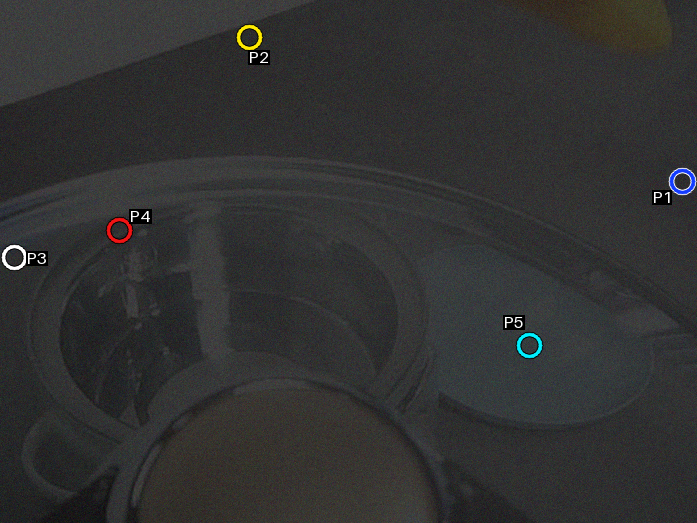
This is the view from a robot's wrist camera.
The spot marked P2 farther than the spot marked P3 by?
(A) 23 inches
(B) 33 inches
(B) 33 inches
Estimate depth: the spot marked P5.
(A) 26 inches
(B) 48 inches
(A) 26 inches
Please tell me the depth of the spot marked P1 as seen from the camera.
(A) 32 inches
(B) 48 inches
(A) 32 inches
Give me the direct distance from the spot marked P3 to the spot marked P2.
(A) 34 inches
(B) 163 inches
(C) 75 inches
(A) 34 inches
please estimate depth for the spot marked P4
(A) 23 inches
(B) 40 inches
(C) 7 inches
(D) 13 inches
(C) 7 inches
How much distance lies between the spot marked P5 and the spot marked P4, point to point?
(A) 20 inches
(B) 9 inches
(A) 20 inches
